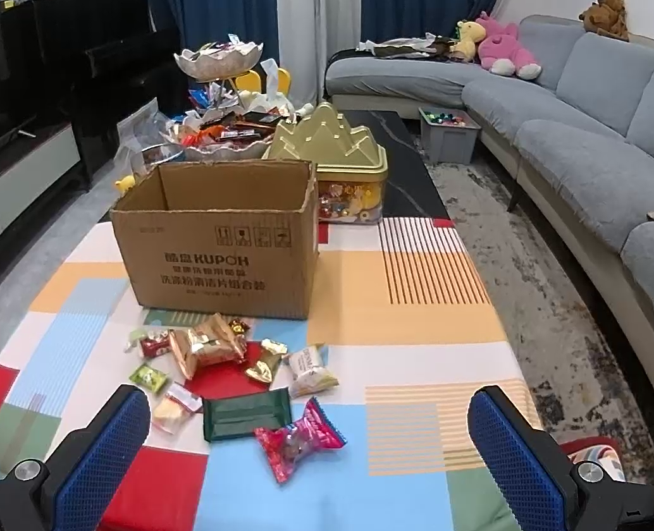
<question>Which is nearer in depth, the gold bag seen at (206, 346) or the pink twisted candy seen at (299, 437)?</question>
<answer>Checking the gold bag seen at (206, 346) against the pink twisted candy seen at (299, 437), the one with less depth is the pink twisted candy.</answer>
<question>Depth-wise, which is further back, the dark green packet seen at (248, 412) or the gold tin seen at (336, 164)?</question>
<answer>Of the dark green packet seen at (248, 412) and the gold tin seen at (336, 164), the more remote from the camera is the gold tin.</answer>
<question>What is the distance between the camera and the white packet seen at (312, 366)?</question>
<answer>The white packet seen at (312, 366) appears at a camera distance of 38.3 cm.</answer>
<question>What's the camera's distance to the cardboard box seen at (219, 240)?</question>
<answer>Along the camera's viewing axis, the cardboard box seen at (219, 240) is 40.7 cm out.</answer>
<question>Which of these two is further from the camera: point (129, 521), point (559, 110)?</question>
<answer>Of the two, point (129, 521) and point (559, 110), the farther is point (559, 110).</answer>
